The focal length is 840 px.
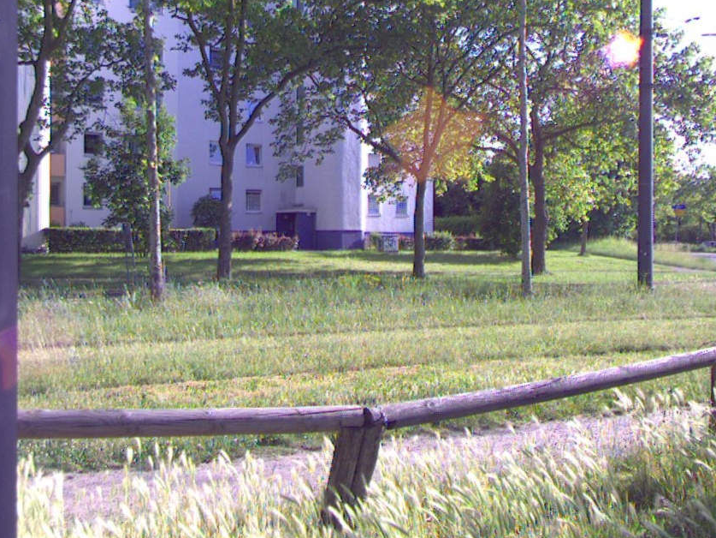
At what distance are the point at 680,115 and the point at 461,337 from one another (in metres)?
29.7

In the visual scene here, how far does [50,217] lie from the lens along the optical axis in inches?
1667

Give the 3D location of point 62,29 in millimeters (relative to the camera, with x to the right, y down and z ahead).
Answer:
(-7960, -6171, 21790)

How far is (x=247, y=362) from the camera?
8.60 meters

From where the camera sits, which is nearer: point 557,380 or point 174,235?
point 557,380

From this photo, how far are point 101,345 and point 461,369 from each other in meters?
3.99

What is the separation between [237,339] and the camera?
998 centimetres

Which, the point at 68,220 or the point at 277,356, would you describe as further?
the point at 68,220

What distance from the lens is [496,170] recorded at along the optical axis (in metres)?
50.0

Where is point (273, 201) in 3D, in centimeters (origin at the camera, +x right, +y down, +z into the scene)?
(-549, -414, 5353)

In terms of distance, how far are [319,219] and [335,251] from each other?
406 inches

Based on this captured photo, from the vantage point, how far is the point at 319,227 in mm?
52119

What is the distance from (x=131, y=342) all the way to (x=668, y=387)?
595 centimetres

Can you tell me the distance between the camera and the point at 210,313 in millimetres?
12294

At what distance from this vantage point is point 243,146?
5554 centimetres

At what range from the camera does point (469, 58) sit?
35857 millimetres

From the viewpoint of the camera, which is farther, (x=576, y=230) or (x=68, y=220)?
(x=576, y=230)

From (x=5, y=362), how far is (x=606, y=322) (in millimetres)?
8097

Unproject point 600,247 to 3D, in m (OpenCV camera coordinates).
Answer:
(16.90, -1.55, 61.24)

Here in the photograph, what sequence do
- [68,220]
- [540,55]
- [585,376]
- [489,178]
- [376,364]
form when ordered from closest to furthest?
[585,376], [376,364], [540,55], [68,220], [489,178]

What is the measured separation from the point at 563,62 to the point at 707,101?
5.50m

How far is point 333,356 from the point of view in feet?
30.0

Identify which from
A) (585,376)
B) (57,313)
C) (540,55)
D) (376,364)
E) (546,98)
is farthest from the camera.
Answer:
(540,55)
